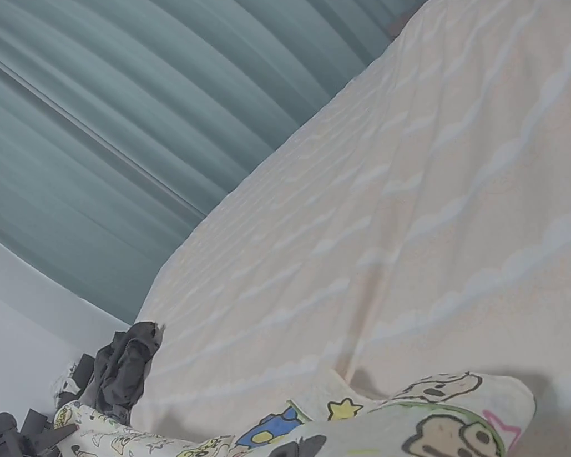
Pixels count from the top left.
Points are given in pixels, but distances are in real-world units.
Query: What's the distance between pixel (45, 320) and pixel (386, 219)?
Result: 2863 millimetres.
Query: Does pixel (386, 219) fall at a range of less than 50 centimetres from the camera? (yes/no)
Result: Yes.
